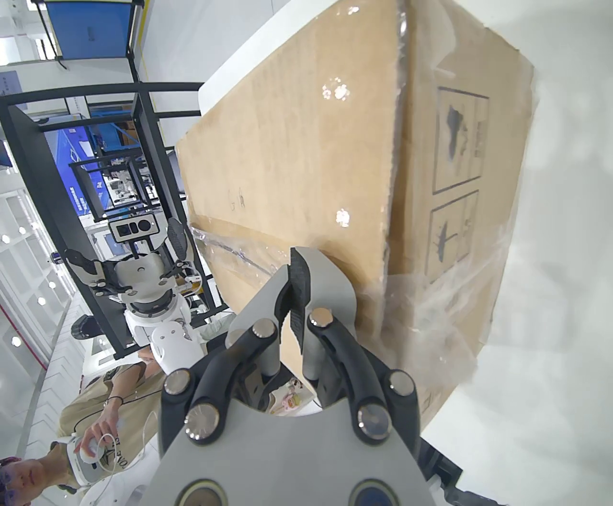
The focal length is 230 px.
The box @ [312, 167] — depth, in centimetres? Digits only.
11.3
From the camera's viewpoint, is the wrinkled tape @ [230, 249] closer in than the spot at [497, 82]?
no
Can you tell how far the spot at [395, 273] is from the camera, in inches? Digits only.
4.0
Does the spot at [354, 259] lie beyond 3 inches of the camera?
yes
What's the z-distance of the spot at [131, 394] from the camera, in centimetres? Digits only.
77.3
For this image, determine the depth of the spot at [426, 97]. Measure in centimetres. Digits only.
7.6
